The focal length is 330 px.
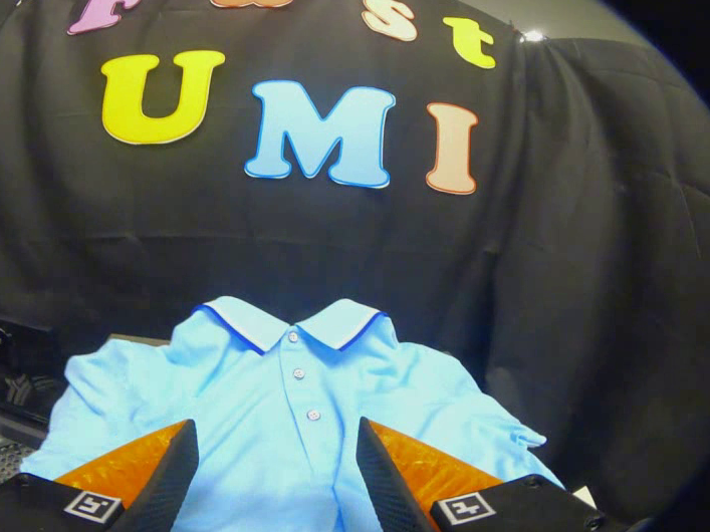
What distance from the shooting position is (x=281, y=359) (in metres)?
0.242

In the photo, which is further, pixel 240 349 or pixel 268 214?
pixel 268 214

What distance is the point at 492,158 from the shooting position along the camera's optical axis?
880 millimetres

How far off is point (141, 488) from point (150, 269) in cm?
83.5

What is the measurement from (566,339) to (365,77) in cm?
92.7

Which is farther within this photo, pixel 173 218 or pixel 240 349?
pixel 173 218

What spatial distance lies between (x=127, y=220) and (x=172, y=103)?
0.369 meters

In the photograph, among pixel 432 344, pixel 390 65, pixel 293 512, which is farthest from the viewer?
pixel 432 344

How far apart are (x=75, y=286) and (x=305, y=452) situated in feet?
2.911

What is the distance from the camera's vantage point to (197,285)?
2.645 ft

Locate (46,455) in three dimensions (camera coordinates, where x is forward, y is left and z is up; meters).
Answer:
(0.094, 0.176, -0.127)

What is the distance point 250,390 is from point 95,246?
0.774m

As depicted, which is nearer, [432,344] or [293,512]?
[293,512]

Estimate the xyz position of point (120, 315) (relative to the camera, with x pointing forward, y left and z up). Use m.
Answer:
(0.754, 0.663, -0.151)

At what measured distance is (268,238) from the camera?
82.1 cm

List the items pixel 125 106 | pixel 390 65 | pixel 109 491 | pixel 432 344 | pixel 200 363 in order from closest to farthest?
pixel 109 491 → pixel 200 363 → pixel 125 106 → pixel 390 65 → pixel 432 344

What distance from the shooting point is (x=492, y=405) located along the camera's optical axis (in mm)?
267

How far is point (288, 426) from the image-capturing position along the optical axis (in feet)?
0.623

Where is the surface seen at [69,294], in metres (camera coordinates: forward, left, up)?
(0.659, 0.783, -0.070)

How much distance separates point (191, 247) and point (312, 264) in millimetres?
326

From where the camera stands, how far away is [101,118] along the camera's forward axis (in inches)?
22.53

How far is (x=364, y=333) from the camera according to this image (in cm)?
27.9

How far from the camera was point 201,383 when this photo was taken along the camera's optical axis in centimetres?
20.4
